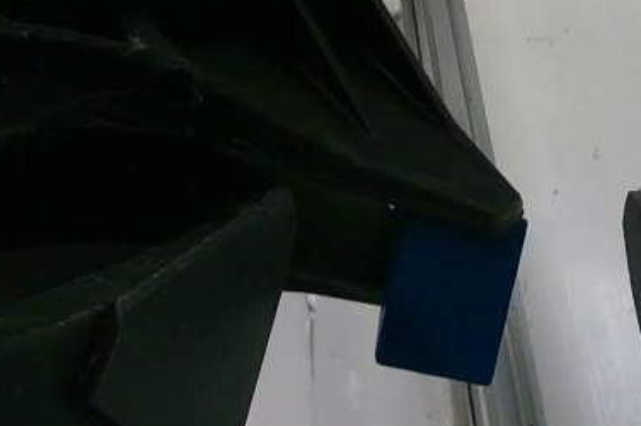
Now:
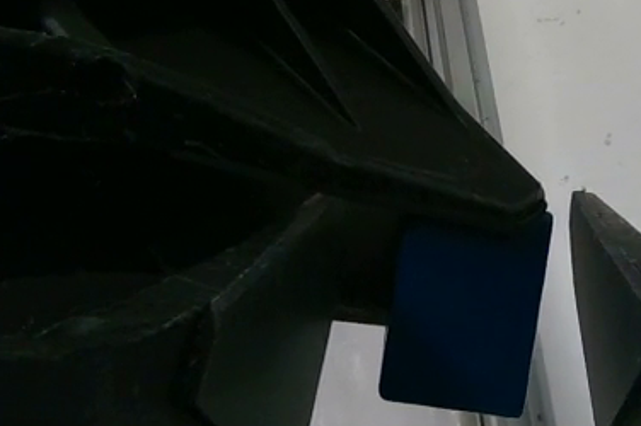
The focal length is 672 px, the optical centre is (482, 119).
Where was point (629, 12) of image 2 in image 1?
[615, 31]
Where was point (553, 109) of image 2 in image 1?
[542, 126]
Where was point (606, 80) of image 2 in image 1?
[593, 97]
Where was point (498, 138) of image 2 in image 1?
[488, 153]
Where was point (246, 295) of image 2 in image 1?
on the gripper
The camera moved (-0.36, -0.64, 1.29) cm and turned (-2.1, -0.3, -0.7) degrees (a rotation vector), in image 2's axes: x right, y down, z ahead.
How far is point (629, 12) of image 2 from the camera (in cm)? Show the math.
In image 1: (615, 31)
Lens distortion: small
Corrected for the turn = (615, 31) rotated by (2.1, 0.3, 0.7) degrees = (621, 7)
Shift in x = 621 - 629 = -8 px, too small to triangulate
Depth ~ 49.9 cm
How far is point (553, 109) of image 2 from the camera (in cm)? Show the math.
In image 1: (542, 126)
Lens distortion: small
Corrected for the turn = (542, 126) rotated by (2.1, 0.3, 0.7) degrees = (546, 102)
Shift in x = 546 - 553 = -7 px, too small to triangulate
Depth ~ 50.8 cm
